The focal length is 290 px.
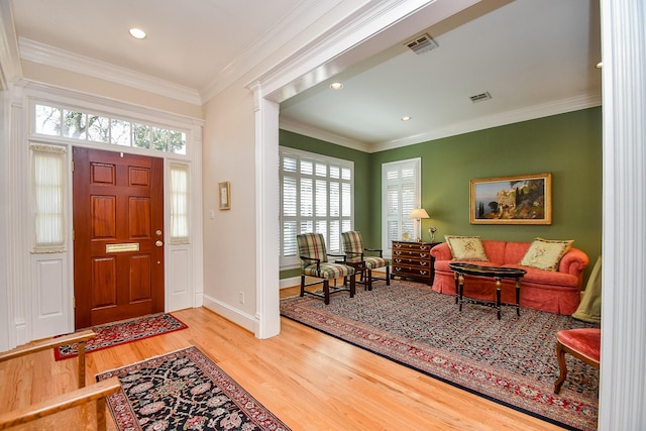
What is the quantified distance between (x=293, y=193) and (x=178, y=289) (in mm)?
2532

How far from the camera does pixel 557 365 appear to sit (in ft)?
8.26

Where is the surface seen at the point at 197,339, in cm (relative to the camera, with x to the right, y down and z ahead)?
(-131, 130, 307)

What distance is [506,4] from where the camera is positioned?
247 centimetres

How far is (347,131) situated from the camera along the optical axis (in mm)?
6078

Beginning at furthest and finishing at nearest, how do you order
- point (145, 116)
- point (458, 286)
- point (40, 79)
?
point (458, 286)
point (145, 116)
point (40, 79)

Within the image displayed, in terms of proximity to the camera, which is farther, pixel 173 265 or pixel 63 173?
pixel 173 265

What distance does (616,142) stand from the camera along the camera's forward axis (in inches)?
46.3

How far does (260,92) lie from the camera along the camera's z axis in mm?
3111

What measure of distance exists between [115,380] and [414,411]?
174 centimetres

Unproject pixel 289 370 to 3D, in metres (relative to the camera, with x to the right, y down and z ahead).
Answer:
(-0.28, 1.30, 2.45)

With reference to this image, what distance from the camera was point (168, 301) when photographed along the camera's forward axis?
3928mm

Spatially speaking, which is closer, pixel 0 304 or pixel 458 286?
pixel 0 304

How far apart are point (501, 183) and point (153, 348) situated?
5610 millimetres

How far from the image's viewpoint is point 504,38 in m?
2.95

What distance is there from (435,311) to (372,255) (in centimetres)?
301

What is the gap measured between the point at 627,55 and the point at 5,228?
4613 mm

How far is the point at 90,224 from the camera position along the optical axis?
338cm

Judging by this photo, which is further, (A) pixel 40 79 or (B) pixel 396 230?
(B) pixel 396 230

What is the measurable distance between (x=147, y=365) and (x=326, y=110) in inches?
164

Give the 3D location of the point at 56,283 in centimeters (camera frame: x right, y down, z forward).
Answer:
(-289, 73, 319)

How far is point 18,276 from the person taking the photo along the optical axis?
2.96m

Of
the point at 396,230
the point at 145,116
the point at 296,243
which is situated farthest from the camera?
the point at 396,230
